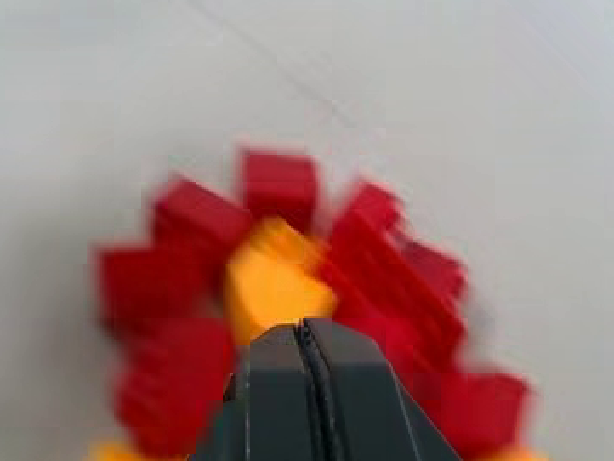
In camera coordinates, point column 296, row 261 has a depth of 210 mm.
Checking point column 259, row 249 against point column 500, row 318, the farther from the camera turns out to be point column 500, row 318.
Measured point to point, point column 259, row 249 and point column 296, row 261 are 13 mm apart.
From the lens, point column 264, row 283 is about 199 mm away.
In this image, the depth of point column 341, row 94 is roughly 336 mm.
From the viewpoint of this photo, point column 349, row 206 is 230 mm away.
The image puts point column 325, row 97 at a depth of 330 mm.
